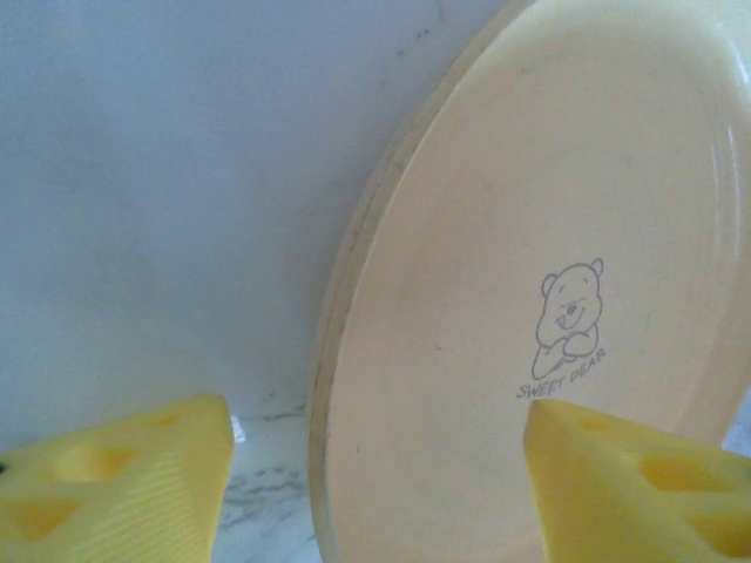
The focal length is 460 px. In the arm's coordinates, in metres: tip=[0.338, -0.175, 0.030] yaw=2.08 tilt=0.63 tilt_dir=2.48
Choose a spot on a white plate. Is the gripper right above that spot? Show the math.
White plate: at (546, 245)
Spot straight below the gripper: (339, 388)
Offset right in the image ≈ 0.069 m
Offset up in the image ≈ 0.028 m
Image right, in the arm's axes = (cos(yaw), sin(yaw)) = (cos(2.08), sin(2.08)) = (-0.487, 0.873)
Image up, in the arm's axes = (-sin(yaw), cos(yaw)) = (-0.873, -0.487)
Move = offset right × image right + offset up × image up = 0.069 × (-0.487, 0.873) + 0.028 × (-0.873, -0.487) = (-0.058, 0.047) m
Goal = tip + move = (0.338, -0.175) + (-0.058, 0.047) = (0.280, -0.128) m
Length of the move = √((-0.058)² + 0.047²) = 0.075 m
Lined up (within 0.02 m)? 0.075 ≥ 0.02, so no
